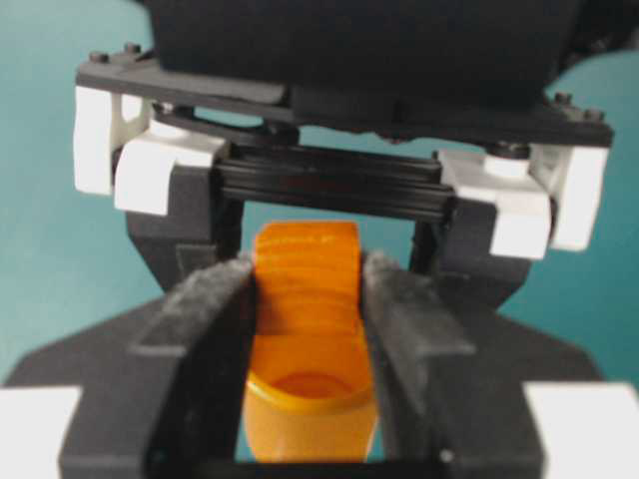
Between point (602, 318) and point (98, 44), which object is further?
point (98, 44)

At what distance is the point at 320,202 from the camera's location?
16.2 cm

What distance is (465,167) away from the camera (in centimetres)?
17.0

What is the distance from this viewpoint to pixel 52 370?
81 mm

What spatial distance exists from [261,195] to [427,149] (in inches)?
11.13

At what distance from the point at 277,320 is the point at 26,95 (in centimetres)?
37.1

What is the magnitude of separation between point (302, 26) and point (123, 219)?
0.349m

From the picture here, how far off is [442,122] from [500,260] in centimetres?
3.7

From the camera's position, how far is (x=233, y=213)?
175 millimetres

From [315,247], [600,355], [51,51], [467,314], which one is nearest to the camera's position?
[467,314]

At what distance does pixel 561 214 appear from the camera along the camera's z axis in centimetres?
16.0

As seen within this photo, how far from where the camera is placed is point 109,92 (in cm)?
14.8

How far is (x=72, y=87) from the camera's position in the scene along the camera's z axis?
17.81 inches

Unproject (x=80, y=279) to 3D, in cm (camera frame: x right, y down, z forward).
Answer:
(-13.5, 1.8, 37.3)

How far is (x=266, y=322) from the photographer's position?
0.153 meters

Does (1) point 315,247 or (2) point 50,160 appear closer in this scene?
(1) point 315,247

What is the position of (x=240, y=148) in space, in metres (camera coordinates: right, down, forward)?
(-0.020, -0.027, 0.172)

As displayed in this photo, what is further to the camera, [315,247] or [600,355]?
[600,355]

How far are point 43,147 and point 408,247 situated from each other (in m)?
0.245

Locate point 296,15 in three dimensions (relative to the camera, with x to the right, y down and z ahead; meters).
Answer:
(-0.002, -0.024, 0.066)

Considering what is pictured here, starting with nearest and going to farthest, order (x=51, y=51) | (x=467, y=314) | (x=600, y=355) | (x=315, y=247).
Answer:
1. (x=467, y=314)
2. (x=315, y=247)
3. (x=600, y=355)
4. (x=51, y=51)

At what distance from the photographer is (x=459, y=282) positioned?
0.551ft

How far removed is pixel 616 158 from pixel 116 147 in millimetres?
378
